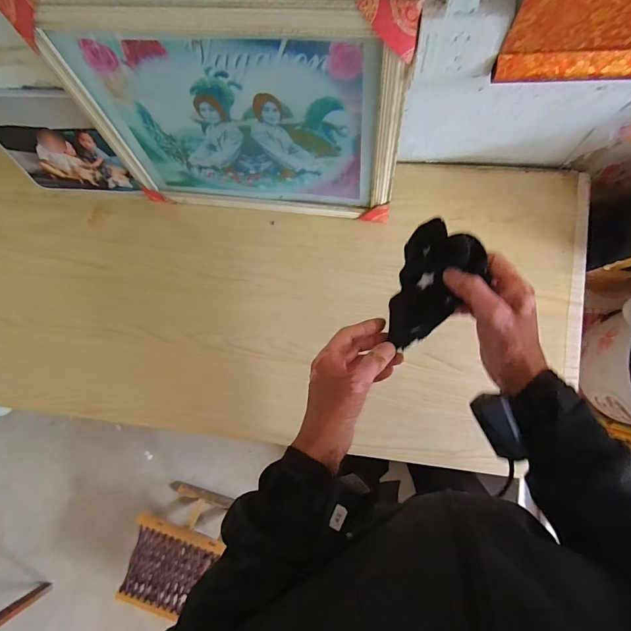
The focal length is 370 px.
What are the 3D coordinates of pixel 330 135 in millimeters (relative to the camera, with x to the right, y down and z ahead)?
(24, -265, 553)

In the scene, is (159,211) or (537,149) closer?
(537,149)

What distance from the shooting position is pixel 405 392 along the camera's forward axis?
2.223 ft

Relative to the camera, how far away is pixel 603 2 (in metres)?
0.339

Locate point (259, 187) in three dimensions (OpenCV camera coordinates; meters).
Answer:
(-0.101, -0.230, 0.678)

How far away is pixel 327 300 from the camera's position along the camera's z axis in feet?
2.335

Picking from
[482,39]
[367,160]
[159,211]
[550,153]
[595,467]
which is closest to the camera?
[595,467]

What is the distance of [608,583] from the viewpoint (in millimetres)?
254

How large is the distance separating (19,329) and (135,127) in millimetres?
492

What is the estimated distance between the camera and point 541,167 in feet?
2.192

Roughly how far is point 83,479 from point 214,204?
4.579ft

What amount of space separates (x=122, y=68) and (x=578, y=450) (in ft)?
2.260

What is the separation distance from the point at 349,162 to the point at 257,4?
0.240 metres

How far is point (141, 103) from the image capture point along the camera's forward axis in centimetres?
55.7

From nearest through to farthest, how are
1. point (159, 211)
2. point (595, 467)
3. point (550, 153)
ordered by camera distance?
point (595, 467) < point (550, 153) < point (159, 211)

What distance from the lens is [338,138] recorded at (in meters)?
0.556

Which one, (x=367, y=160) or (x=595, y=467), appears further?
(x=367, y=160)

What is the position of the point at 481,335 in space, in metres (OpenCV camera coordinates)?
(0.174, 0.022, 0.379)

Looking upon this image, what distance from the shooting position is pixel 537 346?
369 millimetres

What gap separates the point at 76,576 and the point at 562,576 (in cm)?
200.6

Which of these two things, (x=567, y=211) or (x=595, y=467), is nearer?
(x=595, y=467)

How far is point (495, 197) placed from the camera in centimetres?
68.4

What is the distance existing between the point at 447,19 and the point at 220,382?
661 mm
